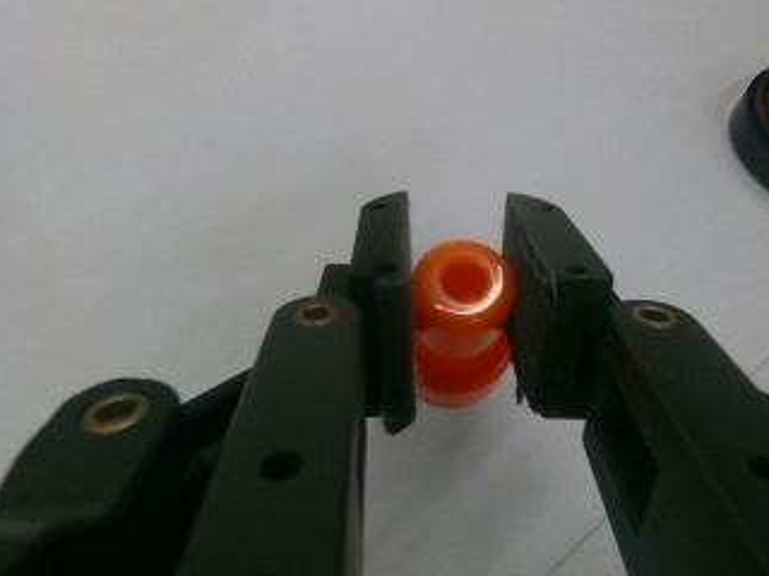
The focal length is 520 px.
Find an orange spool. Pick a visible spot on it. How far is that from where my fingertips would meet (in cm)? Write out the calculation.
Where the fingertips would meet: at (443, 265), depth ≈ 10.8 cm
Orange spool: at (465, 286), depth ≈ 10.5 cm
Ahead = object depth - fingertip depth = 10.5 - 10.8 = -0.3 cm
Right of the fingertips ≈ 0.4 cm
Down from the fingertips ≈ 0.4 cm
Distance = sqrt(ahead^2 + right^2 + down^2) = sqrt((-0.3)^2 + 0.4^2 + 0.4^2) = 0.6 cm
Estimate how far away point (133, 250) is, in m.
0.148
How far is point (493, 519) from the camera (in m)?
0.117
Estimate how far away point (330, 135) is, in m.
0.174
